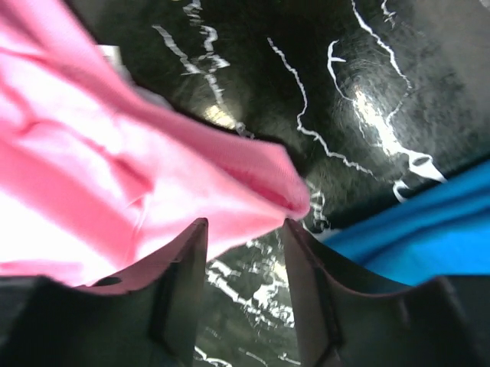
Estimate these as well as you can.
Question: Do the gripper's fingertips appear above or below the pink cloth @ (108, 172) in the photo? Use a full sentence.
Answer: In the photo, the gripper's fingertips are below the pink cloth @ (108, 172).

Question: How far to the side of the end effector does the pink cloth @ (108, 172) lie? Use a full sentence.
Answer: In the left-right direction, the pink cloth is displaced from the claw by 7.2 centimeters left.

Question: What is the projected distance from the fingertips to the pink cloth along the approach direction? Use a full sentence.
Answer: The gripper's remaining advance to be level with the pink cloth is 2.7 centimeters.

